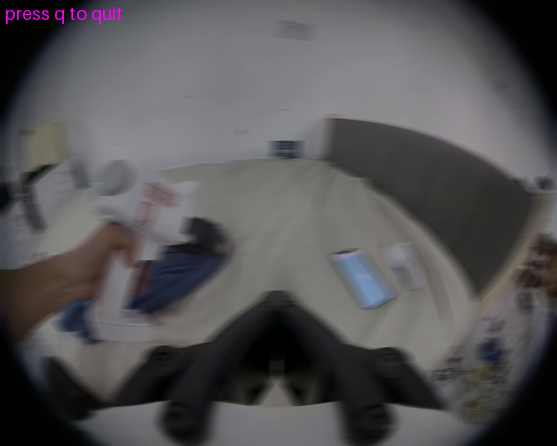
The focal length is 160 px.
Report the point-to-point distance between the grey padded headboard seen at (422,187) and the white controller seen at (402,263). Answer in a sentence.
Measured in 3D, the distance from the grey padded headboard seen at (422,187) to the white controller seen at (402,263) is 25.0 cm.
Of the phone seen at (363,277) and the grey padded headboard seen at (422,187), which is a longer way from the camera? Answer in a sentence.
Between the phone seen at (363,277) and the grey padded headboard seen at (422,187), the greater distance from the camera belongs to the grey padded headboard.
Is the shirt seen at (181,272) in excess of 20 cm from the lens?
yes
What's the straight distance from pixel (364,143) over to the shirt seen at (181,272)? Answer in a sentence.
The actual distance between pixel (364,143) and the shirt seen at (181,272) is close to 79.6 cm.
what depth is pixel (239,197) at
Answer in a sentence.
From the lens, pixel (239,197) is about 52.9 cm away.
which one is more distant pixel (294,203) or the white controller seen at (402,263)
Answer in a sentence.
In this photo, of pixel (294,203) and the white controller seen at (402,263), the more distant one is pixel (294,203).
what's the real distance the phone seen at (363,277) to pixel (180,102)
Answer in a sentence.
Measured point to point, the phone seen at (363,277) and pixel (180,102) are 127.4 cm apart.
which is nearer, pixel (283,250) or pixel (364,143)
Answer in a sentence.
In the comparison between pixel (283,250) and pixel (364,143), the closer to the camera is pixel (283,250).
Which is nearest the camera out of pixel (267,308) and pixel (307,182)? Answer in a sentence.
Between pixel (267,308) and pixel (307,182), the one closer to the camera is pixel (267,308).
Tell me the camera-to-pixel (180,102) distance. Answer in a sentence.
The range from the camera to pixel (180,102) is 74.4 cm.
